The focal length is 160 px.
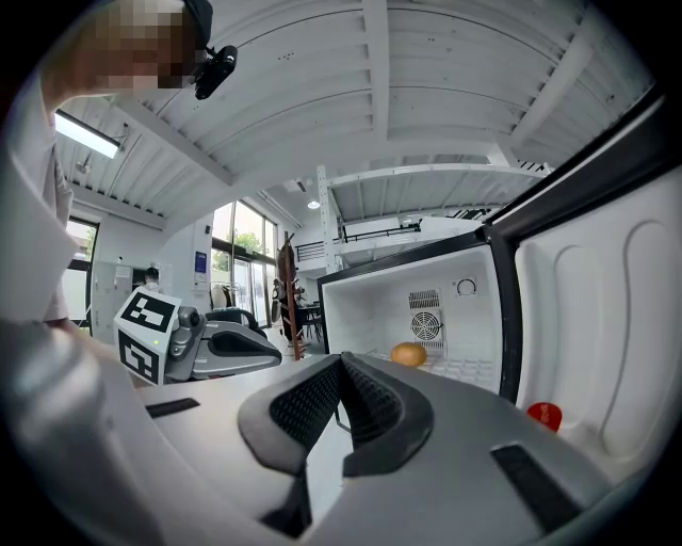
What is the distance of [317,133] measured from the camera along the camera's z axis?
1.372m

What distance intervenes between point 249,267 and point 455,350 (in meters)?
5.498

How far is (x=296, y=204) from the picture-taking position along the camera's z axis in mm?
5579

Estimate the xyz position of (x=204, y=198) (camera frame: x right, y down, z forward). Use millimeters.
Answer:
(-1979, -1087, 1775)

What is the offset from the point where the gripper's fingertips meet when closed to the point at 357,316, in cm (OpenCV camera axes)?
(5.6, 7.6, 37.7)

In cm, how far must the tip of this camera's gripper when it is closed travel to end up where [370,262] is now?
22.3

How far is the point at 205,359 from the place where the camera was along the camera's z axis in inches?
5.31

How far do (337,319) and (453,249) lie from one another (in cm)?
33.0

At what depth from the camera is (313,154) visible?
1.516 meters

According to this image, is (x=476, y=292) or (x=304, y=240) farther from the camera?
(x=304, y=240)

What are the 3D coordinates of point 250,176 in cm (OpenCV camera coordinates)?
(-110.8, -119.6, 164.0)

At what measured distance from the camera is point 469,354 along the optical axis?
0.318 meters

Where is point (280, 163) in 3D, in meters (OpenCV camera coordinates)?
(-0.698, -1.270, 1.572)

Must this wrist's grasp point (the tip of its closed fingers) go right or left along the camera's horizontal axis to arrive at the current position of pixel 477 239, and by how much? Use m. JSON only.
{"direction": "right", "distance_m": 0.187}

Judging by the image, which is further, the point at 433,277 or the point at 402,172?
the point at 402,172

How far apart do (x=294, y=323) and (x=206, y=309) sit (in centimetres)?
319.0

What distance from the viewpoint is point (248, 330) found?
0.208 m

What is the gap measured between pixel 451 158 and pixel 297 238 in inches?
244.77

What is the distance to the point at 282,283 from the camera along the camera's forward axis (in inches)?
42.78

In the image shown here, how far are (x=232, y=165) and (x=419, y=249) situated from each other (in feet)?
7.683

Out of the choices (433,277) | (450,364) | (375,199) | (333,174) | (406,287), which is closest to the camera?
(450,364)

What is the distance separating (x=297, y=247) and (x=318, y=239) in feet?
3.483

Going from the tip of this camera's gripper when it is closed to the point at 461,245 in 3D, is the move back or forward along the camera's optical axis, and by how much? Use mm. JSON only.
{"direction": "forward", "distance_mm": 83}

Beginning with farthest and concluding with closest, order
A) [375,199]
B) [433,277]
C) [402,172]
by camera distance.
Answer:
[375,199]
[402,172]
[433,277]

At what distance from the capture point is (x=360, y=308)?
49.9cm

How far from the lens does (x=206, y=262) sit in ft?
9.779
